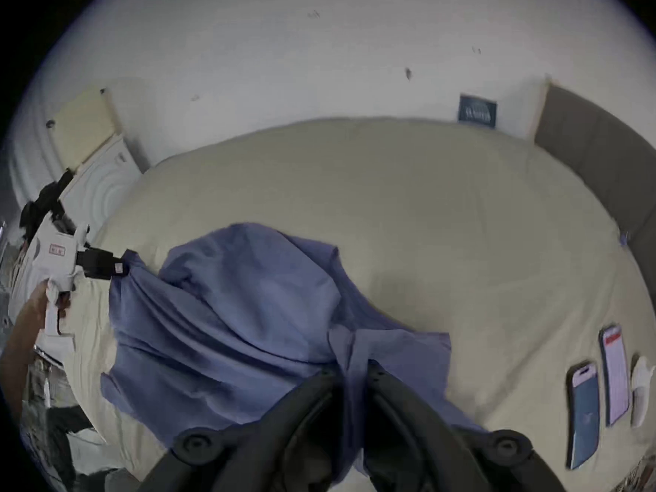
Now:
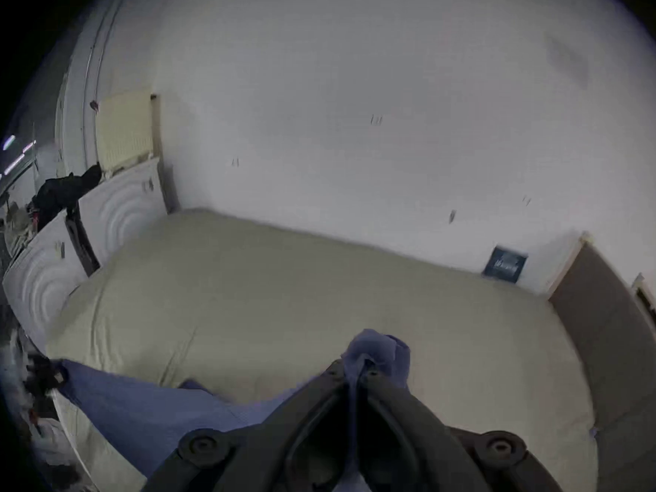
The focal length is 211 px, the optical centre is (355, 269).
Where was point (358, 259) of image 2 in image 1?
[326, 126]
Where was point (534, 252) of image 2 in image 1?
[501, 98]
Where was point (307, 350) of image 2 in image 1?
[286, 179]
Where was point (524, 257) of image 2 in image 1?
[494, 104]
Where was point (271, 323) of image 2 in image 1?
[249, 177]
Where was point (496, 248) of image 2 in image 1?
[462, 96]
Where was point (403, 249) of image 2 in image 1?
[370, 115]
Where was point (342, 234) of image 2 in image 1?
[308, 119]
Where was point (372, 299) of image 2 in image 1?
[345, 140]
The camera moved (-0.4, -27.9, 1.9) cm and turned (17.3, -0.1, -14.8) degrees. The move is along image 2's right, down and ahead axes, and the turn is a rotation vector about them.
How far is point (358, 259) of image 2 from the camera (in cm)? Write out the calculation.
In image 1: (326, 126)
Lens distortion: too large to triangulate
Estimated depth ≈ 76.2 cm
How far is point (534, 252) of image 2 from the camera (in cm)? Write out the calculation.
In image 1: (501, 98)
Lens distortion: too large to triangulate
Estimated depth ≈ 70.0 cm
